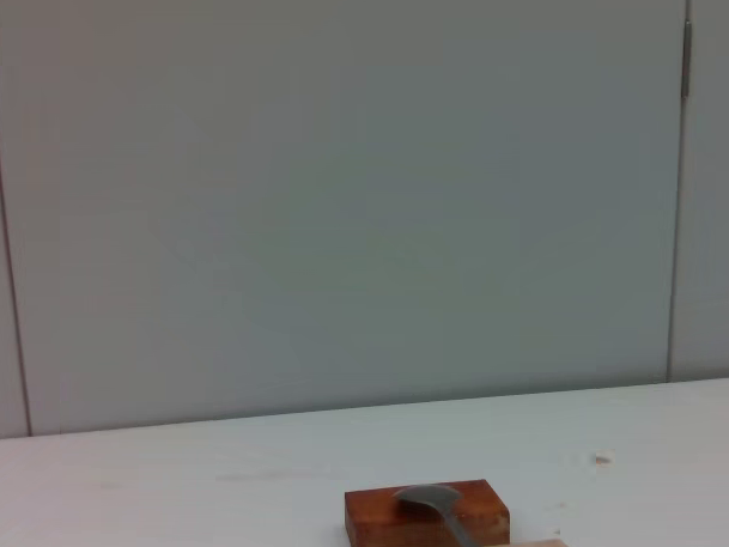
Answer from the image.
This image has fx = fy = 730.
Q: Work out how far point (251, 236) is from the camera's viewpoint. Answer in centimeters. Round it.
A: 42 cm
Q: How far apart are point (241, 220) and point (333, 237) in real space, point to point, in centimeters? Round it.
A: 5 cm
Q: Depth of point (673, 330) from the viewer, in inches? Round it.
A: 19 in
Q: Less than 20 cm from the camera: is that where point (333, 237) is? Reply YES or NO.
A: NO
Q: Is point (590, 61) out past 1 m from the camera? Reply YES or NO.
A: NO
